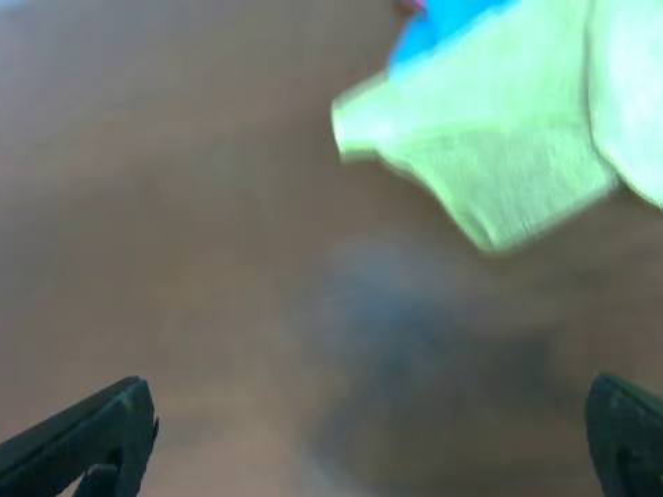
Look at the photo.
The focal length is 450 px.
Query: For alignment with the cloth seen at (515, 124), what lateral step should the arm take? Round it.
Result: From here, 8 centimetres right.
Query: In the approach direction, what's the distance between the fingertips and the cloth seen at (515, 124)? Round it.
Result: That'd be 17 centimetres.
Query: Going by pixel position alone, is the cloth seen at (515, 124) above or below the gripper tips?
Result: In the image, the cloth seen at (515, 124) is above the gripper tips.
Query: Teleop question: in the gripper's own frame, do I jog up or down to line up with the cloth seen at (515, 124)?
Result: Move the gripper up.
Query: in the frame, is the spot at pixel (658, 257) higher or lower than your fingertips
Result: In the frame, the spot at pixel (658, 257) appears higher than the fingertips.
